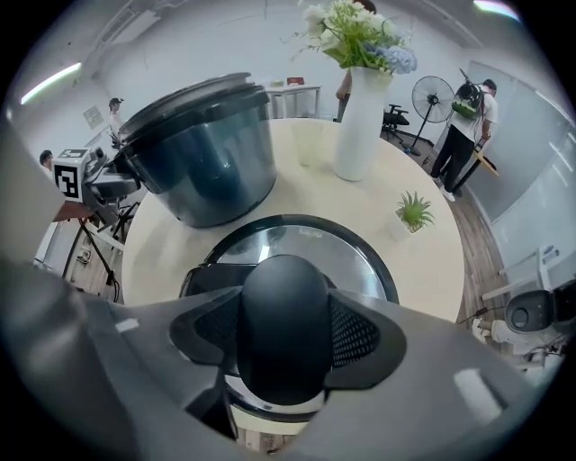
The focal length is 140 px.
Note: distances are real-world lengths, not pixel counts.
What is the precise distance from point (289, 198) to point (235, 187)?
0.12 metres

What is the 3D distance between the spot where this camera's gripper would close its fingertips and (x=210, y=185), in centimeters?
16.7

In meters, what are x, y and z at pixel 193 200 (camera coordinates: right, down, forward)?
(-0.144, -0.039, 0.184)

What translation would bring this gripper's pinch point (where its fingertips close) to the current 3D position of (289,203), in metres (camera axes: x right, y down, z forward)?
(0.011, -0.099, 0.170)

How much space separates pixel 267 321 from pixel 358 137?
12.66 inches

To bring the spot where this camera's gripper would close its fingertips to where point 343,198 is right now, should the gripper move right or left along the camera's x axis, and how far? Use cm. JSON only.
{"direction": "right", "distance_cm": 12.8}

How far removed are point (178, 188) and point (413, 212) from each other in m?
0.37

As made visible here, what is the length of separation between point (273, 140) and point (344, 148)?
297mm

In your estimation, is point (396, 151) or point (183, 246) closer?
point (183, 246)

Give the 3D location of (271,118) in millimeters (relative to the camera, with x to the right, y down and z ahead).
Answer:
(-306, -2066, 2210)

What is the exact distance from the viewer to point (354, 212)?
256 millimetres

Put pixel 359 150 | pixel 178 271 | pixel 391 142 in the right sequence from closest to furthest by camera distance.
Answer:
pixel 178 271 < pixel 359 150 < pixel 391 142

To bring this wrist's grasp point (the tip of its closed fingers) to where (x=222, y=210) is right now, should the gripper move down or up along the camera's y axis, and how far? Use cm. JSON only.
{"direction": "up", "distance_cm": 7.9}

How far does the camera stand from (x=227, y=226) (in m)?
0.25

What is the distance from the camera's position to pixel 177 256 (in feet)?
0.72

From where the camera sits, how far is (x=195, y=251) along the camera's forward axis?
224mm

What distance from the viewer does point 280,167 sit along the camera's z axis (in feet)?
1.15

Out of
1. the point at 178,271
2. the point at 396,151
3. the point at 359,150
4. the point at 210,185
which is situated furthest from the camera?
the point at 396,151

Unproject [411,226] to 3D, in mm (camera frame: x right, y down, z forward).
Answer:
(209, 2, 181)

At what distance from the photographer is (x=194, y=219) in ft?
0.72

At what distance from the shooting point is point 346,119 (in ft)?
0.73

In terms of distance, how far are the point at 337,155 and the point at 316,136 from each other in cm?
7.2

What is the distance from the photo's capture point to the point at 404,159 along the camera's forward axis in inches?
14.57

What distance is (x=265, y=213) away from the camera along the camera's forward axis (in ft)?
0.87

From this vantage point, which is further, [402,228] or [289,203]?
[289,203]

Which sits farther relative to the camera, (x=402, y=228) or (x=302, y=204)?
(x=302, y=204)
